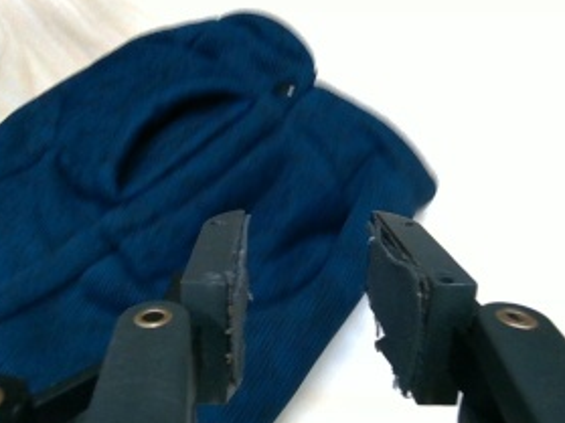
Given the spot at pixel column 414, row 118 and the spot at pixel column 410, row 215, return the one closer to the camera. spot at pixel column 410, row 215
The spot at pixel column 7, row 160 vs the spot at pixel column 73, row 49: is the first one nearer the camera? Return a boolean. true
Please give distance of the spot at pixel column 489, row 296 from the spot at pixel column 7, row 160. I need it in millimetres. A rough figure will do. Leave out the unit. 239
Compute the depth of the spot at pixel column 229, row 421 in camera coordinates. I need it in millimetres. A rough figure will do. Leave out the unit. 158
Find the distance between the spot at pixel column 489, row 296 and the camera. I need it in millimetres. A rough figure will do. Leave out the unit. 201
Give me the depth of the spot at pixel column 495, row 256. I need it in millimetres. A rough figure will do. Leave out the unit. 211
